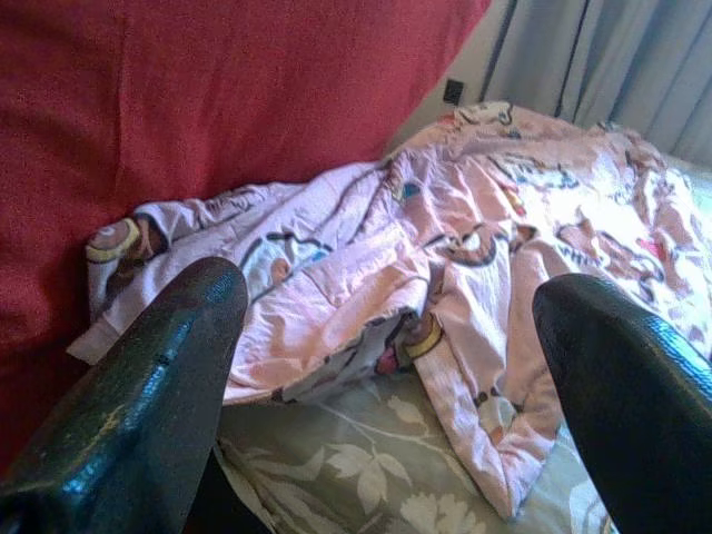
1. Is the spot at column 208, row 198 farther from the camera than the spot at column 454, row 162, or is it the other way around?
The spot at column 454, row 162
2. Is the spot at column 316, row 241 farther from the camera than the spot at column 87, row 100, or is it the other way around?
The spot at column 316, row 241
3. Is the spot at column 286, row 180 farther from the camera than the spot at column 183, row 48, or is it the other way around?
The spot at column 286, row 180
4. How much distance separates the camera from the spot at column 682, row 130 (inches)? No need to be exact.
Around 55 in
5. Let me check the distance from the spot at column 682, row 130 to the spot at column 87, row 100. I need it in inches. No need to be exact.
Around 65 in
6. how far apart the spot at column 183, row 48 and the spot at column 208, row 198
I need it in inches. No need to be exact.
Around 9 in
